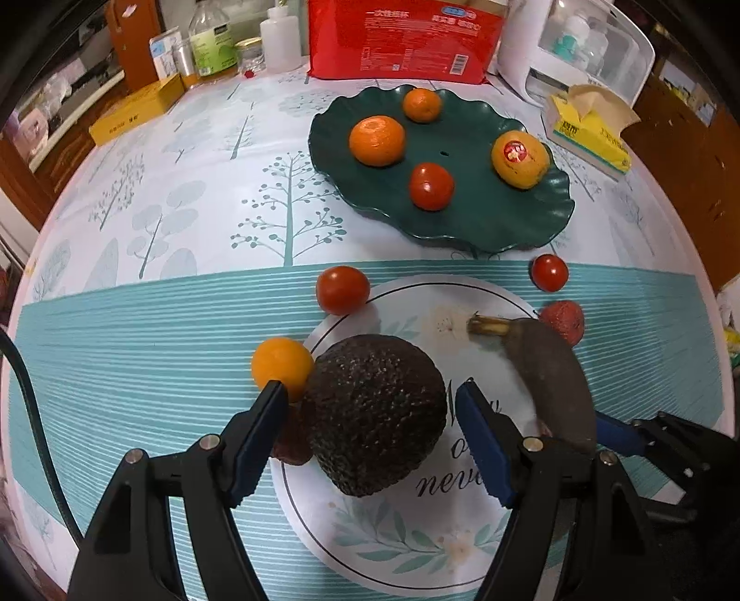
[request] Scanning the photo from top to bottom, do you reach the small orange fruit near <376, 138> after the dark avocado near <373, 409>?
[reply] no
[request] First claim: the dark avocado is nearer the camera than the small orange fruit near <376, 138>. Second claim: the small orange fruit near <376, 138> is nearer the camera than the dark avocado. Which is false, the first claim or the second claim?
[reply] the second claim
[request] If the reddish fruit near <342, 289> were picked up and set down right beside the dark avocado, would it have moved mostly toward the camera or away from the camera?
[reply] toward the camera
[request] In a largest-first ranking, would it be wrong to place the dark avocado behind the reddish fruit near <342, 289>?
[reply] yes
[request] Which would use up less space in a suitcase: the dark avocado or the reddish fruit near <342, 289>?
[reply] the reddish fruit
